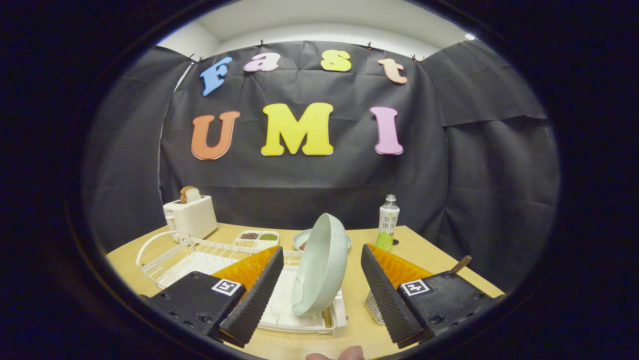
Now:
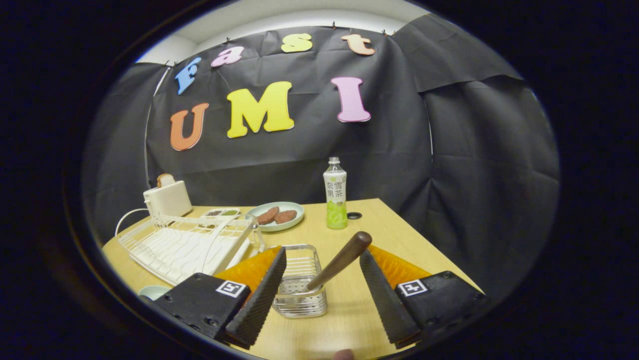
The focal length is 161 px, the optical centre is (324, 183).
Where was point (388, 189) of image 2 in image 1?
[410, 217]
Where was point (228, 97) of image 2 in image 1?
[265, 110]
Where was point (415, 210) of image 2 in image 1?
[429, 234]
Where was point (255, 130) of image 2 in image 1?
[293, 151]
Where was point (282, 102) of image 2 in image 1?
[323, 126]
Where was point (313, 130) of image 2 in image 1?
[351, 159]
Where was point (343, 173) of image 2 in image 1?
[398, 209]
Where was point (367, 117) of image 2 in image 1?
[400, 150]
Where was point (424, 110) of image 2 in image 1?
[445, 144]
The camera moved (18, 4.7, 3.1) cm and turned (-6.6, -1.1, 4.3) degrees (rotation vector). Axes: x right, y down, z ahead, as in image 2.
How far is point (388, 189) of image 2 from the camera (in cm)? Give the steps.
In image 1: (410, 217)
Lens distortion: too large to triangulate
Estimated depth ≈ 75.6 cm
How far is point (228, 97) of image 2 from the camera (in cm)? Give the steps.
In image 1: (265, 110)
Lens distortion: too large to triangulate
Estimated depth ≈ 61.7 cm
